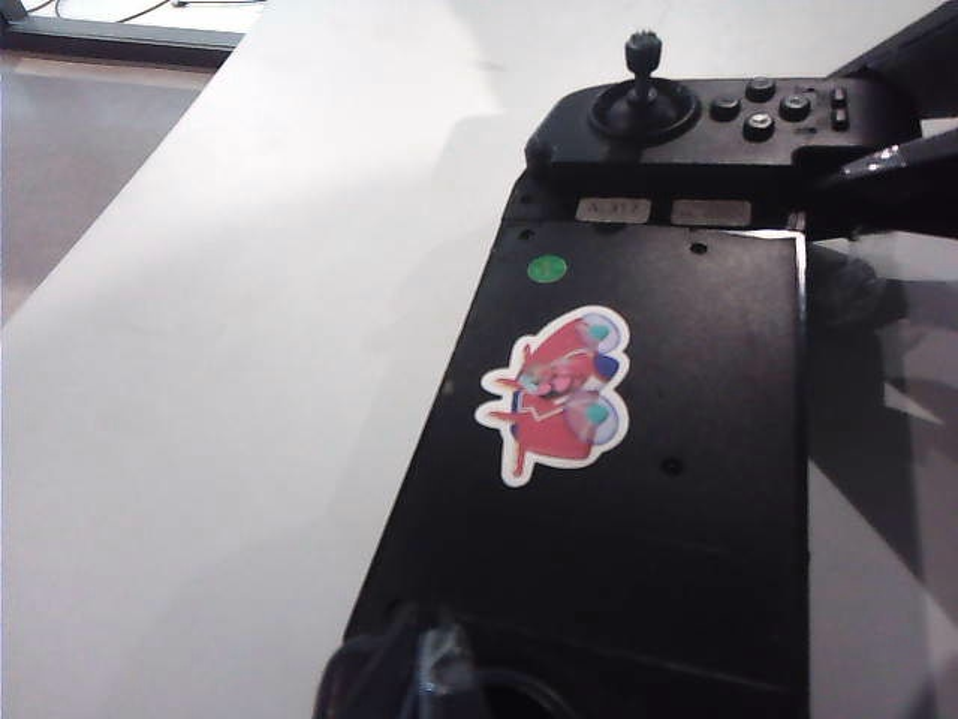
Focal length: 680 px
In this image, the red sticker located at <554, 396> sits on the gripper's right.
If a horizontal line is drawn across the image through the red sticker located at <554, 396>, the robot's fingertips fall below it.
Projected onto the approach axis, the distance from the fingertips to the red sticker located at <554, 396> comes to 6.4 centimetres.
